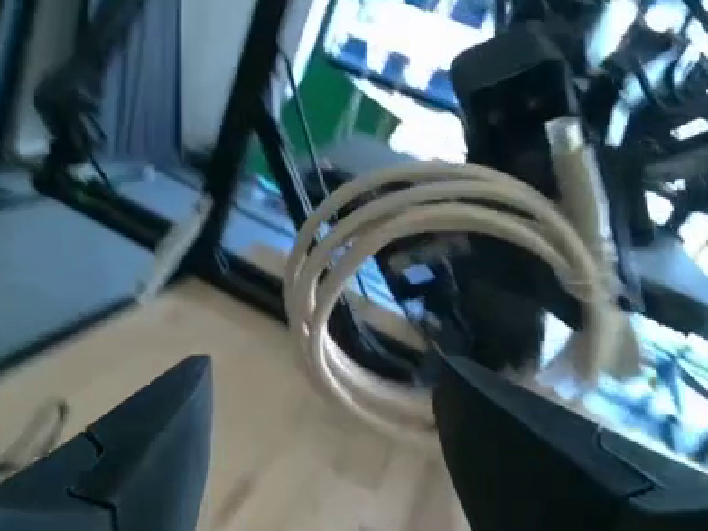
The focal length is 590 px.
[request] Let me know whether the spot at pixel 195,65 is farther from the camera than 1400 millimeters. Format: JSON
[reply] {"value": true}
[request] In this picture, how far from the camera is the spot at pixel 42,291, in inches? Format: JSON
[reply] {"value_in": 77.0}
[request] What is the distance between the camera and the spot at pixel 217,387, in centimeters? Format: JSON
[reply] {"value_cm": 56.1}
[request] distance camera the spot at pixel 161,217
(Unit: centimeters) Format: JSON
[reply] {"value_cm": 80.3}
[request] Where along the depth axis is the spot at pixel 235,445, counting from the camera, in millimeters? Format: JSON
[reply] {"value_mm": 502}
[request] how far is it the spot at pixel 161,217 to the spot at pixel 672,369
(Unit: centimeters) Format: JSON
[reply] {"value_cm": 313.0}
